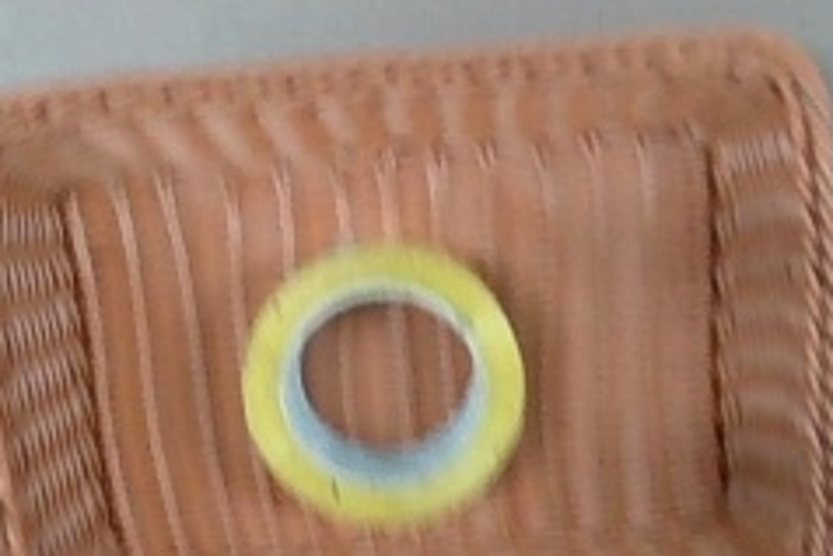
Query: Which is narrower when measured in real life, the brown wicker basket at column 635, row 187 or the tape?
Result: The tape.
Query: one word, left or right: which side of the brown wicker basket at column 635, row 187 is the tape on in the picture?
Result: Left.
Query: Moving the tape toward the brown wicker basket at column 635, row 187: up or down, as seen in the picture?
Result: Up.
